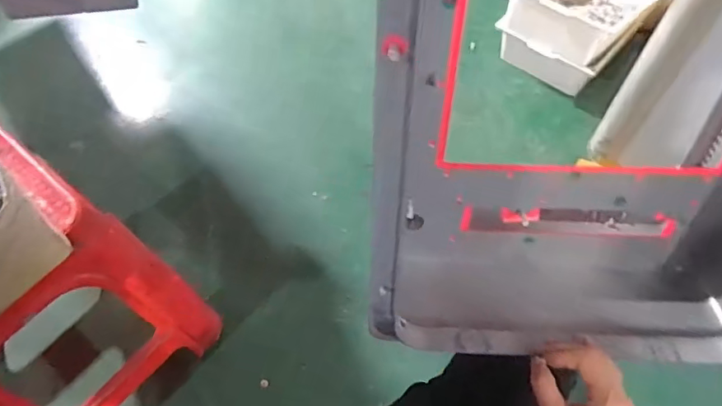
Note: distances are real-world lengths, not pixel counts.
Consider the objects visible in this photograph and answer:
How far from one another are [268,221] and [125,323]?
513 mm

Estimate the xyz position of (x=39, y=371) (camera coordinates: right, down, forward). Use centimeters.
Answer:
(-68.7, 36.0, 106.1)

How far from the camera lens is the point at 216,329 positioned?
1059mm

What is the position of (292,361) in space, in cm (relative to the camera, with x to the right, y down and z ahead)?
(-14.1, 32.6, 104.0)

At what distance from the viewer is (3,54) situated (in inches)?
58.08

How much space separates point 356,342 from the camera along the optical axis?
103.5cm

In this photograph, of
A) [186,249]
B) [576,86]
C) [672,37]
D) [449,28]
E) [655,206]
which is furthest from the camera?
[576,86]

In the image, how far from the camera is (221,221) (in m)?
1.179

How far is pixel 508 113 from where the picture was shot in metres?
1.374

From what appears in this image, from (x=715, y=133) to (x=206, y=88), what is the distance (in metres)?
1.236

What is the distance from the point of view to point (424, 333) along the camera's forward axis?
0.498 meters

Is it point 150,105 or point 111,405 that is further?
point 150,105

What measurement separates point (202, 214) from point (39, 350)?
44.2 cm

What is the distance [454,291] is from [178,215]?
0.767m

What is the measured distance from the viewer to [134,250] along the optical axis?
791 millimetres

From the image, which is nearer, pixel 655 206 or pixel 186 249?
pixel 655 206

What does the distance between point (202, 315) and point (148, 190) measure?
0.477 meters

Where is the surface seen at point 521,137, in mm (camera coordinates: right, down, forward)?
(404, -162, 1335)

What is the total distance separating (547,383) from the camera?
460 mm

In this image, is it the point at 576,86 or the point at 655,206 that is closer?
the point at 655,206

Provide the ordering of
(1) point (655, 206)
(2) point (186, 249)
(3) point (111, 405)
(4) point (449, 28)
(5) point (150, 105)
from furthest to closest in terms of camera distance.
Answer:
(5) point (150, 105) → (2) point (186, 249) → (3) point (111, 405) → (1) point (655, 206) → (4) point (449, 28)

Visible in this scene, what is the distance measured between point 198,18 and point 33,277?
106.5 cm

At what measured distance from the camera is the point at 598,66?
130.6cm
